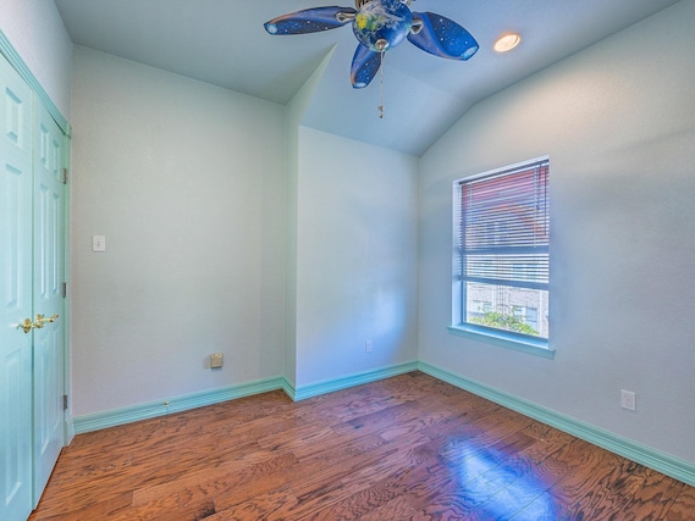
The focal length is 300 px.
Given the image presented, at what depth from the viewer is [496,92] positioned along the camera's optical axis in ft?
8.57

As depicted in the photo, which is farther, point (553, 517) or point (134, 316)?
point (134, 316)

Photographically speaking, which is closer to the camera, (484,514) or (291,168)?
(484,514)

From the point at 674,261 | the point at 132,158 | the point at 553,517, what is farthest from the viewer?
the point at 132,158

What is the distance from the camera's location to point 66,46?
6.22 ft

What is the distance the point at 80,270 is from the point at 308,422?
1950 millimetres

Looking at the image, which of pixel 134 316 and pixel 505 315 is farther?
pixel 505 315

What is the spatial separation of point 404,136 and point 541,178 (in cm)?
127

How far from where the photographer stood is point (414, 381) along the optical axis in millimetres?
3026

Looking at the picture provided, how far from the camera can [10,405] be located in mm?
1206

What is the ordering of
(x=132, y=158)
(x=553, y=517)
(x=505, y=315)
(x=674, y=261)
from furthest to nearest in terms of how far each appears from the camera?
(x=505, y=315)
(x=132, y=158)
(x=674, y=261)
(x=553, y=517)

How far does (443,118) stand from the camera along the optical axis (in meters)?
2.89

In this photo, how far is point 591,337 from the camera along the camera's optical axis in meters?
2.09

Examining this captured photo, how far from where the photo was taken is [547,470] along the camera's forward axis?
178 centimetres

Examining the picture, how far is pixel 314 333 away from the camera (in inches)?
106

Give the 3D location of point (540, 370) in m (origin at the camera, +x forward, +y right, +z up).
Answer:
(2.34, 1.48, -0.85)

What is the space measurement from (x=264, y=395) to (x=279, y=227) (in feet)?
5.05

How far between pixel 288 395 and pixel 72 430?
150 centimetres

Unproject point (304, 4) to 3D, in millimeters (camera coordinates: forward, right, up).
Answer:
(1737, -253, 1495)

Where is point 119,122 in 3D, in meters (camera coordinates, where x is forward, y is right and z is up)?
(2.14, -1.67, 1.01)

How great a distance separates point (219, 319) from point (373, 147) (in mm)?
2184

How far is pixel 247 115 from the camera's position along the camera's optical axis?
2.65 metres

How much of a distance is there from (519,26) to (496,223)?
1431 millimetres
